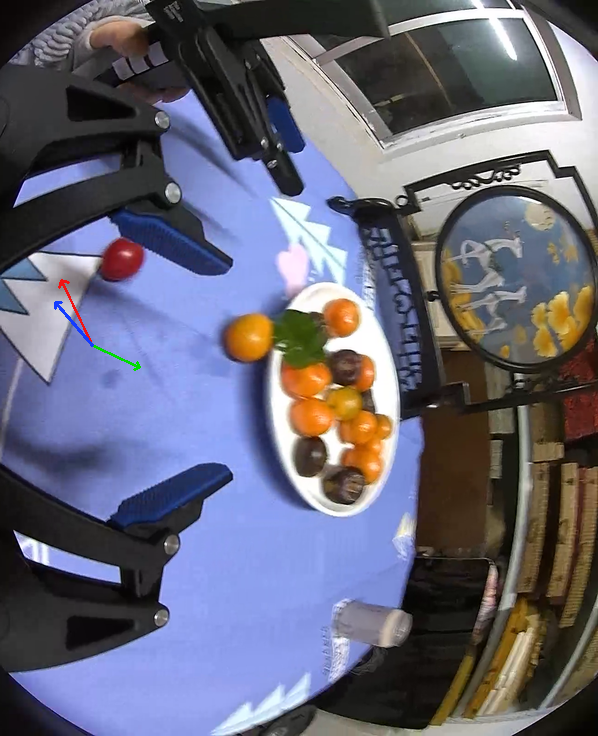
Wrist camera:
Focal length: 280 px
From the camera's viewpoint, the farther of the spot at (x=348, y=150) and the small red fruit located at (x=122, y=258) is the spot at (x=348, y=150).
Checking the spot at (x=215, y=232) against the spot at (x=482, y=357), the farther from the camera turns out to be the spot at (x=482, y=357).
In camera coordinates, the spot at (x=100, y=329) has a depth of fourteen centimetres.
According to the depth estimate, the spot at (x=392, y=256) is forty-five centimetres from the camera.
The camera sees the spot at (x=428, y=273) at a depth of one hundred twenty-six centimetres.
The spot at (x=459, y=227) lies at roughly thirty-seven centimetres from the camera.
